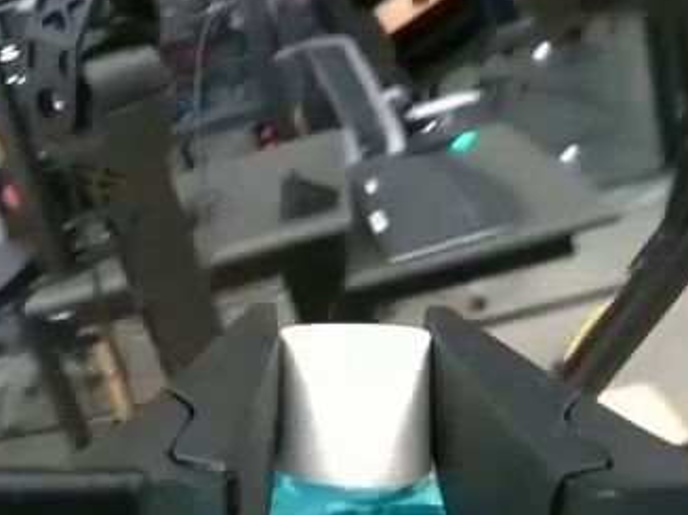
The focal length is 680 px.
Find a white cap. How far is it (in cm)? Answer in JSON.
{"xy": [354, 444], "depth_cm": 9.0}
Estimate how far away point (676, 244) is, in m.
0.402
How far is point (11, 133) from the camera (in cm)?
94.4
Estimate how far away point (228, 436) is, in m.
0.064
